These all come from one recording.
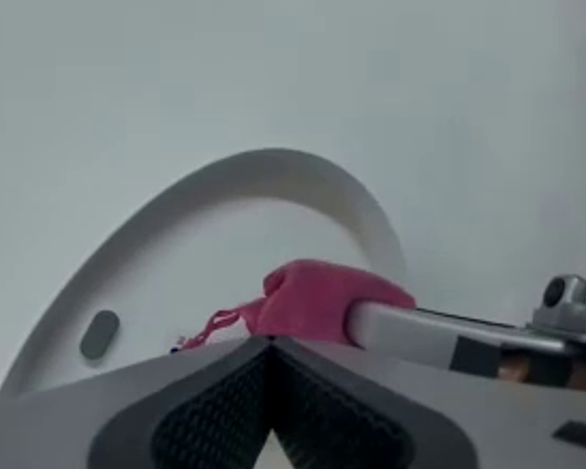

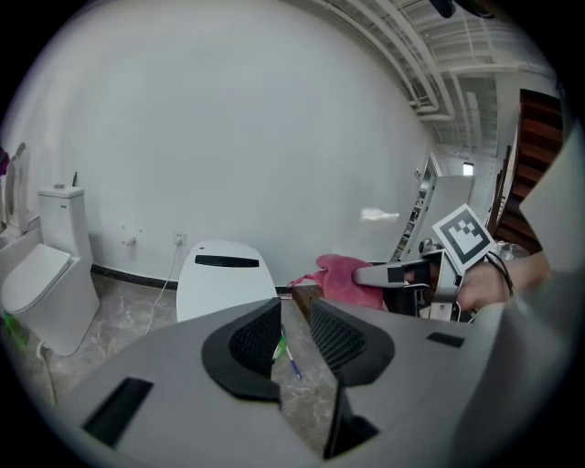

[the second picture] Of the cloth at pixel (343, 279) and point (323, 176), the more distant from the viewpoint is point (323, 176).
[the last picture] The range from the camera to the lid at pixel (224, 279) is 50.7 cm.
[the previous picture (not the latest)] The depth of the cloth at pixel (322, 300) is 17.3 cm.
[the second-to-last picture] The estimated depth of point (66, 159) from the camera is 24.0 cm.
